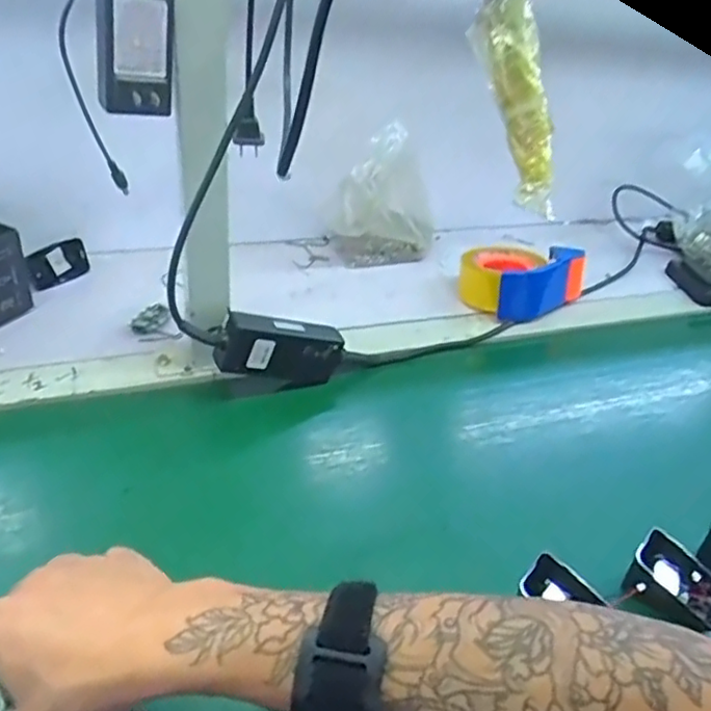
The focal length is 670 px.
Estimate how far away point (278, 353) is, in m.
0.612
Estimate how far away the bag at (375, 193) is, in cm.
84.8
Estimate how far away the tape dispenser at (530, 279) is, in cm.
82.3
